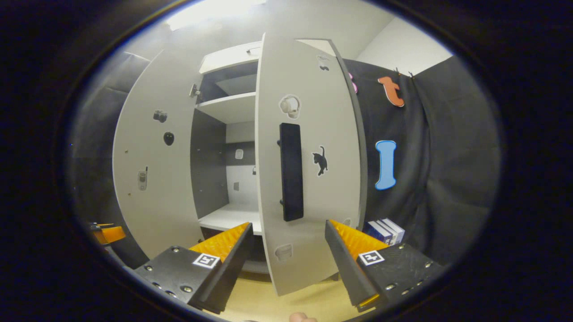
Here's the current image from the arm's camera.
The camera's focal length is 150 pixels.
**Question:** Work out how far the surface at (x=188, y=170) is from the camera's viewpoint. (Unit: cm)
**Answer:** roughly 37.9 cm

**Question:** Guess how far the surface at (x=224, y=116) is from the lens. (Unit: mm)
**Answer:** roughly 545 mm

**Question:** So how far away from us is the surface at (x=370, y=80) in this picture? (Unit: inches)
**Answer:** roughly 25.7 in

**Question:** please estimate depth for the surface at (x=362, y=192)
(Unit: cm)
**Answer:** roughly 32.7 cm

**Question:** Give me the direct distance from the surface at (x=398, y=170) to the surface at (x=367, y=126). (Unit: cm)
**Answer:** roughly 35.8 cm

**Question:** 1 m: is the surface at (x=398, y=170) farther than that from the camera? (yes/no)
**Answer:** no

